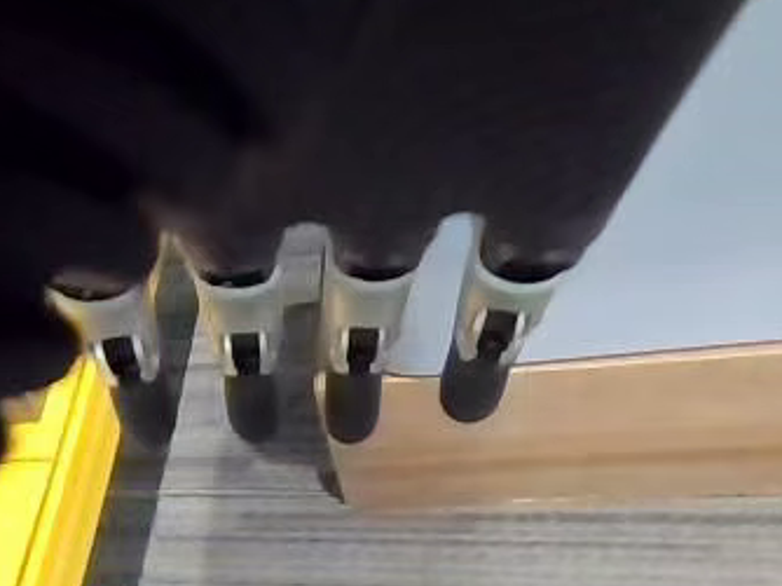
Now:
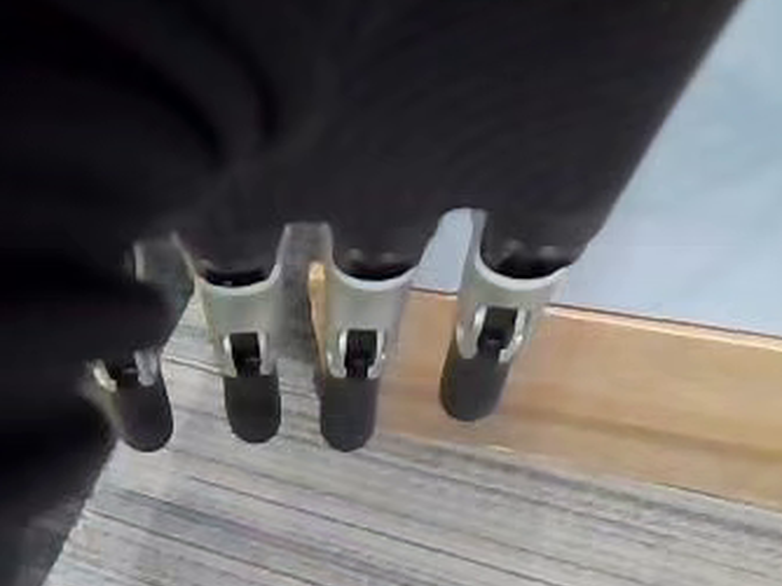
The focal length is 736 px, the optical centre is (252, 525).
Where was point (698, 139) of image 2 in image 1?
[693, 194]
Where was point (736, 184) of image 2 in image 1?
[732, 224]
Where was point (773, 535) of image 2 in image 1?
out of view
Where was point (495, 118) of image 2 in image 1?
on the gripper
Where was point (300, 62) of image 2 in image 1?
on the gripper
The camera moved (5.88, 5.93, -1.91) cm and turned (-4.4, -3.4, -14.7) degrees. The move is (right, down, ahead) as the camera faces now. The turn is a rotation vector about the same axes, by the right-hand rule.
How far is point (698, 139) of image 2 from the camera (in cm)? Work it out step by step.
Match in image 1: (693, 194)
Lens distortion: small
Corrected for the turn = (693, 194) rotated by (4.4, 3.4, 14.7) degrees = (854, 249)
Shift in x = 854 − 698 = 156 px
Pixels from centre = 854 − 252 = 602 px
Depth = (focal length × move right − pixels from centre × move ahead) ÷ shift = (736 × 5.88 − 602 × (-1.91)) ÷ 156 = (4327.68 − (-1149.82)) ÷ 156 = 5477.5 ÷ 156 = 35.1 cm
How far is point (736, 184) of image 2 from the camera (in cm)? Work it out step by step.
Match in image 1: (732, 224)
Lens distortion: small
Corrected for the turn = (732, 224) rotated by (4.4, 3.4, 14.7) degrees = (886, 291)
Shift in x = 886 − 736 = 150 px
Pixels from centre = 886 − 252 = 634 px
Depth = (focal length × move right − pixels from centre × move ahead) ÷ shift = (736 × 5.88 − 634 × (-1.91)) ÷ 150 = (4327.68 − (-1210.94)) ÷ 150 = 5538.62 ÷ 150 = 36.9 cm
